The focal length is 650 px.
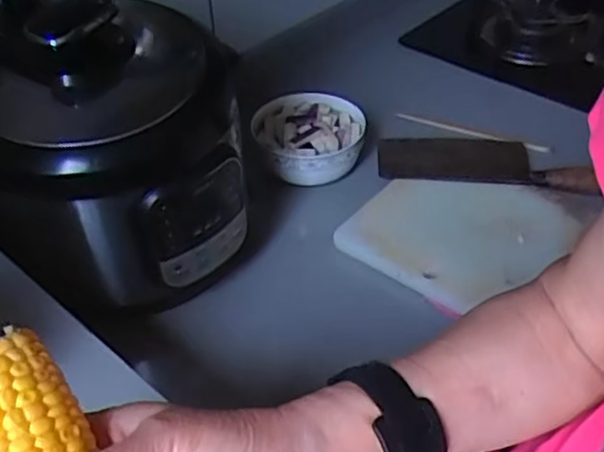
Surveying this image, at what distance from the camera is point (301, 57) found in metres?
1.064

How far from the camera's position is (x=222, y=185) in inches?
25.10

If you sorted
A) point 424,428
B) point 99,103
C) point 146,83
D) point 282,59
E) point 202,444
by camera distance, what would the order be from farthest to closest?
1. point 282,59
2. point 146,83
3. point 99,103
4. point 424,428
5. point 202,444

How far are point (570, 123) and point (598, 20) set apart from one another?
0.174m

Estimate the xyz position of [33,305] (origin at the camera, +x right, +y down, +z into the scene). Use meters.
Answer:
(-0.221, 0.066, 0.550)

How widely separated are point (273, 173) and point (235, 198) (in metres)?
0.170

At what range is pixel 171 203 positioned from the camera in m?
0.597

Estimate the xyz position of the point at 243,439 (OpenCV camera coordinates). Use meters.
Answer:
(-0.026, 0.094, 0.288)

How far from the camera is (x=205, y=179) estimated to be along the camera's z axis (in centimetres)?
61.0

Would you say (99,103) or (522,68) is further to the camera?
(522,68)

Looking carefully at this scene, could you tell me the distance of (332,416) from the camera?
312mm

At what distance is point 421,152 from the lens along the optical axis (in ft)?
2.886

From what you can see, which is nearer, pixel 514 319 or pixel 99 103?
pixel 514 319

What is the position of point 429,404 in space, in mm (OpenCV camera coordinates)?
(65, 91, 329)

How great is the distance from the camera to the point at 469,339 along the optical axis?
35.2cm

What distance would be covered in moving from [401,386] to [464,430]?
4.1cm

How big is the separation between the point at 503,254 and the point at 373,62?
0.511m

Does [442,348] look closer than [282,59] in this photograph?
Yes

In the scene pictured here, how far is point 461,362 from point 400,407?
0.042 m

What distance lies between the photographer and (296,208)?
2.765ft

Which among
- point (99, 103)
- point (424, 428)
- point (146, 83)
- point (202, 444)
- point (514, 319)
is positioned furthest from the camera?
point (146, 83)

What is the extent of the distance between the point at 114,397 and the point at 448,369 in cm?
27.3

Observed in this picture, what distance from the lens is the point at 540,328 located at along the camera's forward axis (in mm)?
353
